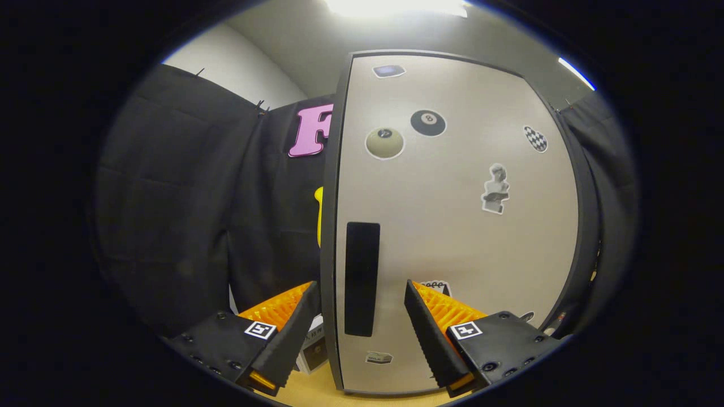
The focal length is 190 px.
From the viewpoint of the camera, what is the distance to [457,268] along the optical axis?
0.578 feet

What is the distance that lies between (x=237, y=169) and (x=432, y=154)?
102.5cm

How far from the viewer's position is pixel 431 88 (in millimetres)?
201

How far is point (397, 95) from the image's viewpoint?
0.688ft

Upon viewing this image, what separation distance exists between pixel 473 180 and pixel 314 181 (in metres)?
0.663

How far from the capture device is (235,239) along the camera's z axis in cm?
76.0

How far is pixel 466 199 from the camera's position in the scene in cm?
18.1

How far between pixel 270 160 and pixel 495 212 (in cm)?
95.4

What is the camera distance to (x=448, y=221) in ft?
0.601

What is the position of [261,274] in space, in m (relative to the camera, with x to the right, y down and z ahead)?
(-0.486, 0.337, 0.711)

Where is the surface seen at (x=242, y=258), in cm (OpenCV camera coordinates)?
(-61.7, 26.8, 74.1)

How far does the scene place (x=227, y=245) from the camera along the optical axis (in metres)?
0.713

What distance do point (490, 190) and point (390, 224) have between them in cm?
12.4

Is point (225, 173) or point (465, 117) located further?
point (225, 173)

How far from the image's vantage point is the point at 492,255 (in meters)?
0.169
